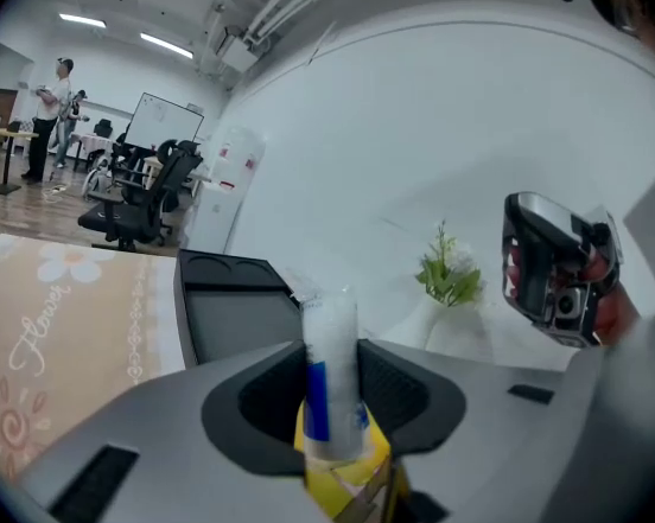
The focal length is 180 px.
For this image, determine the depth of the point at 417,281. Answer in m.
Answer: 0.448 m
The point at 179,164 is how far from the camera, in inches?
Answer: 56.5 in
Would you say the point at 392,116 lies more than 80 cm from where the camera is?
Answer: Nope
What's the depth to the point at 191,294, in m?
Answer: 0.232 m
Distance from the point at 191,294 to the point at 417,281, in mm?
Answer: 494 mm
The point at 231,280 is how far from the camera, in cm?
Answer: 29.2 cm
